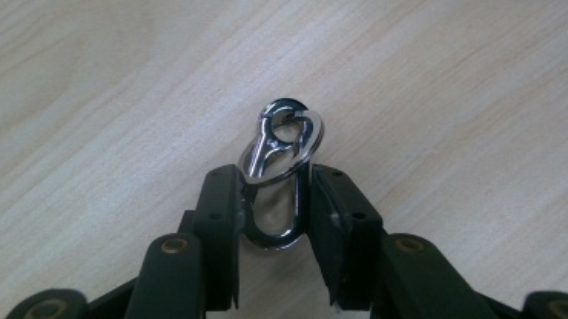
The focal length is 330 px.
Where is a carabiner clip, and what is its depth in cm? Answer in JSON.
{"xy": [275, 158], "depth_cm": 9.5}
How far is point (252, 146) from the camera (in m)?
0.10
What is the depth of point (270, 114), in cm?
10.5
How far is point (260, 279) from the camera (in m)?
0.11
